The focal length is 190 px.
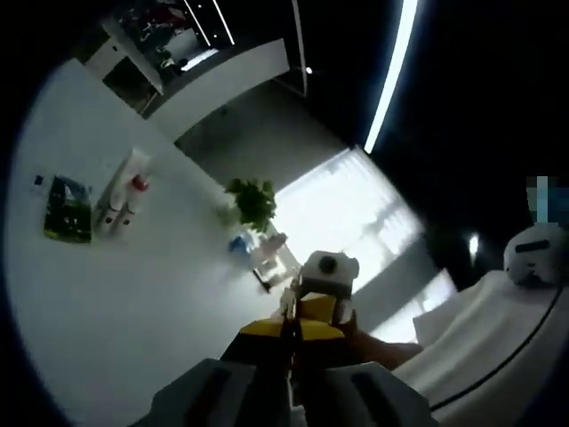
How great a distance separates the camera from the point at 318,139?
268.0 centimetres

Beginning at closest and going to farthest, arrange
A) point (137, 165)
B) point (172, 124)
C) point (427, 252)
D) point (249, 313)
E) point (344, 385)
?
1. point (344, 385)
2. point (137, 165)
3. point (249, 313)
4. point (172, 124)
5. point (427, 252)

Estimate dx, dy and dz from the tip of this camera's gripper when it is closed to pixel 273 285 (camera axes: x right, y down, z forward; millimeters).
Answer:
(-113, 262, 954)

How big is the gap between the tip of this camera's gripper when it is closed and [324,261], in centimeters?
13.4

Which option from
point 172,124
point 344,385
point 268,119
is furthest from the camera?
point 268,119

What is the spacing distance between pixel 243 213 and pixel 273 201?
233 mm

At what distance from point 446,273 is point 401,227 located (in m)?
1.179

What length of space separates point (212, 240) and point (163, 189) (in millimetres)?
313

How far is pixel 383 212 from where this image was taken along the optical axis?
96.36 inches

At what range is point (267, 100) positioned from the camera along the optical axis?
283.1 centimetres

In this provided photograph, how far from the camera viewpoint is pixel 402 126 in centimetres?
184.3

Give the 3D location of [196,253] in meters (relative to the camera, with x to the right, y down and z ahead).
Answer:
(-0.332, 0.075, 0.588)

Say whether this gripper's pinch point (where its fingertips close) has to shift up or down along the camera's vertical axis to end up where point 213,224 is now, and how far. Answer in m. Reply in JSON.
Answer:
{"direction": "up", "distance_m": 0.089}

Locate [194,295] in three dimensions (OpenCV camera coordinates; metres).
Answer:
(-0.267, 0.172, 0.439)

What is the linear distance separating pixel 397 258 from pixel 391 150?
156.4cm

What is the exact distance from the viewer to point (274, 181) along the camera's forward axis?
2.623 m

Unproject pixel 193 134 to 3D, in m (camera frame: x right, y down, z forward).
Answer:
(-1.849, -1.806, 2.795)

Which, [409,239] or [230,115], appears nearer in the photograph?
[409,239]

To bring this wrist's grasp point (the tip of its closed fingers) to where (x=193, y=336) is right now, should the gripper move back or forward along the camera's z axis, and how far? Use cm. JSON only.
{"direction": "forward", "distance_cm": 21.0}

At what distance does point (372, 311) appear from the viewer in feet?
7.306

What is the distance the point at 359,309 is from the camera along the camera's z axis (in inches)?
88.39

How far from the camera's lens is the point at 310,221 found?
8.224ft

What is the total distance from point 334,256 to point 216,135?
3.331 meters

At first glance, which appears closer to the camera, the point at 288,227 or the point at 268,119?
the point at 288,227

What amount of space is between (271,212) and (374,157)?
221.6 cm

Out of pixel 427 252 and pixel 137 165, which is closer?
pixel 137 165

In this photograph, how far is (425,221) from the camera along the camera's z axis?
2377mm
